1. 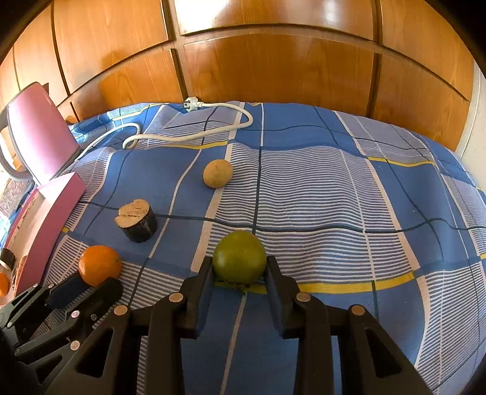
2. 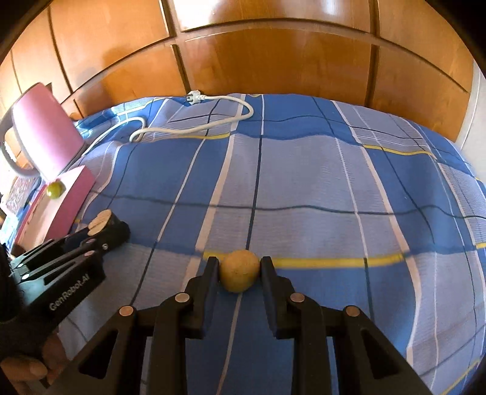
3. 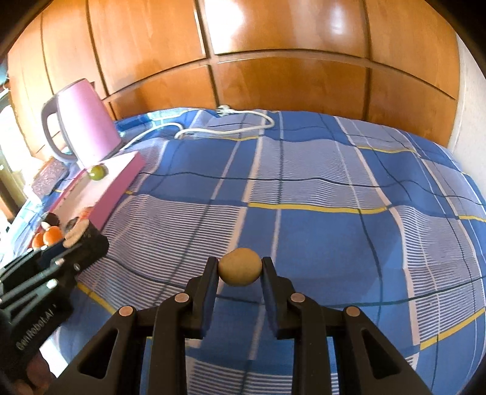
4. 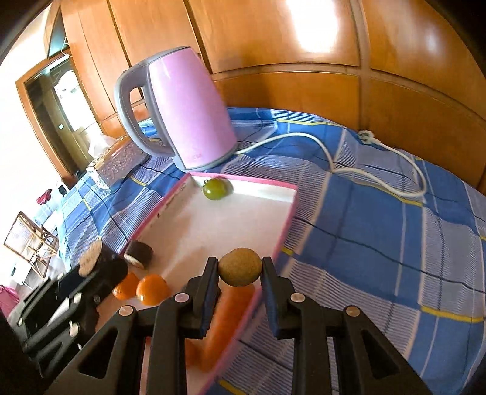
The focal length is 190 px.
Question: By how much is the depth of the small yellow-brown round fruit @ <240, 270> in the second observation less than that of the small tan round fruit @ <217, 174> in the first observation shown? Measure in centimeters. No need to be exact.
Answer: 6 cm.

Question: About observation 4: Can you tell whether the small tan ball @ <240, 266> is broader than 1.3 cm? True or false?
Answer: True.

